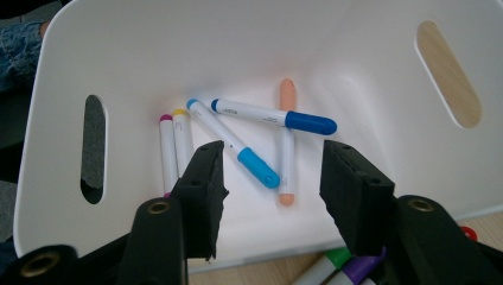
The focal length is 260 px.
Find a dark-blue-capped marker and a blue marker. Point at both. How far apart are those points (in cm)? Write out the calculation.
Dark-blue-capped marker: at (303, 121), depth ≈ 23.7 cm
Blue marker: at (248, 158), depth ≈ 25.0 cm
Gap in the image plane ≈ 6.1 cm
Depth gap = 25.0 − 23.7 = 1.3 cm
Straight-line distance = √(gap in the image plane² + depth gap²) = √(6.1² + 1.3²) = 6.2 cm
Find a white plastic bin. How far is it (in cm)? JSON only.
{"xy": [147, 54], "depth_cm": 22.4}
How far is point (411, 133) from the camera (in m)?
0.22
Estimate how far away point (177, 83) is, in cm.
26.5
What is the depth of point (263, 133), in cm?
27.4
